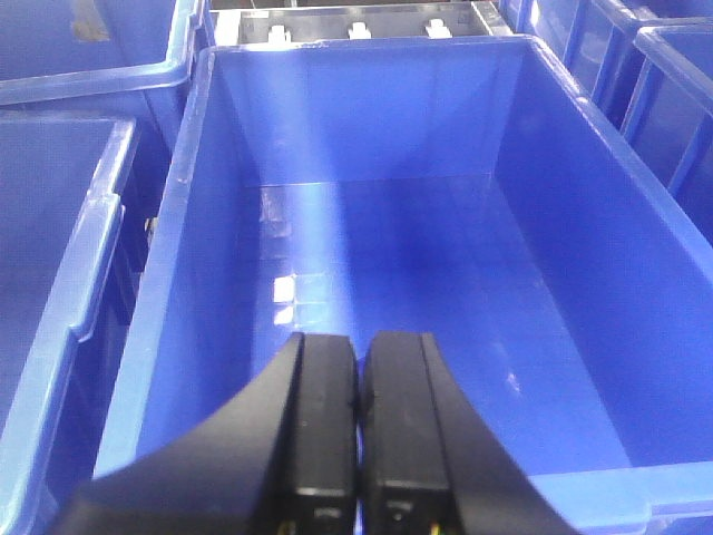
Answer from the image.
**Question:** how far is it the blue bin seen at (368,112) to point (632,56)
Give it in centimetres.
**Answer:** My estimate is 27.3 cm.

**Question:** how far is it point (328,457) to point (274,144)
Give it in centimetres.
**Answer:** My estimate is 55.3 cm.

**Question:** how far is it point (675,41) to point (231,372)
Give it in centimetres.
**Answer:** My estimate is 53.0 cm.

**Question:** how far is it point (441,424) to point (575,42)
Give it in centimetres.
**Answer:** My estimate is 73.6 cm.

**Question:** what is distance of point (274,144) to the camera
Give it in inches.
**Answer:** 24.2 in from the camera.

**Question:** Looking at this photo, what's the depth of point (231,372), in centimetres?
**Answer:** Close to 45.5 cm.

